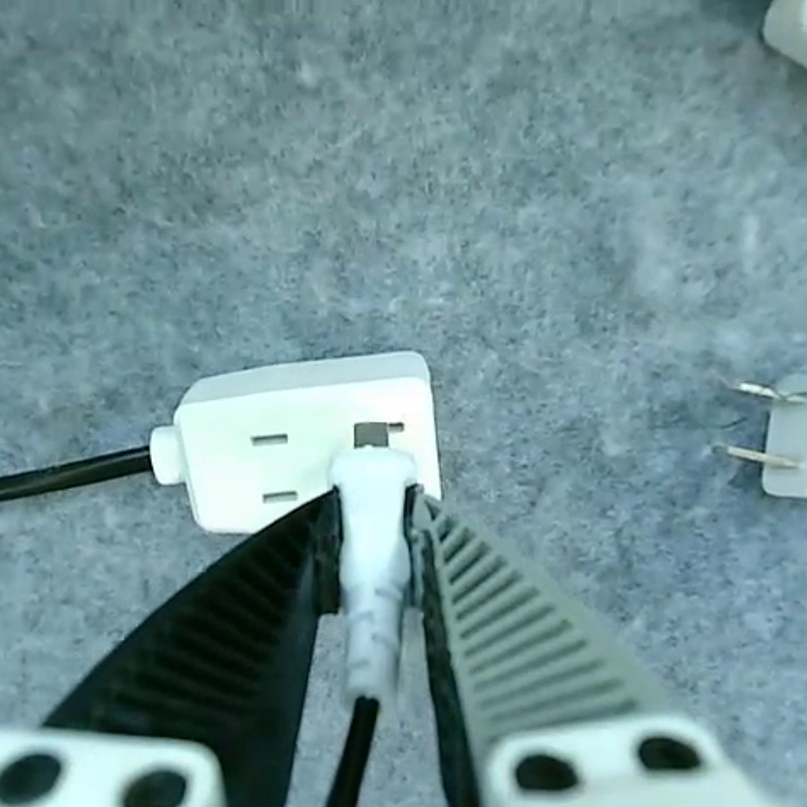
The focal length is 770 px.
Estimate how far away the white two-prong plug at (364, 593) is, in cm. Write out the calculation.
Actual span ≈ 4.3 cm
Opposite edges: (358, 700), (374, 447)
Span in pixels = √((374 − 358)² + (700 − 447)²) = 254 px
Distance from the camera = focal length × actual span / span in pixels = 770 × 4.3 / 254 = 13.0 cm
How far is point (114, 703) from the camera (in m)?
0.08
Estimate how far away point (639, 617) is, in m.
0.17
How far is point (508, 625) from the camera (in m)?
0.10
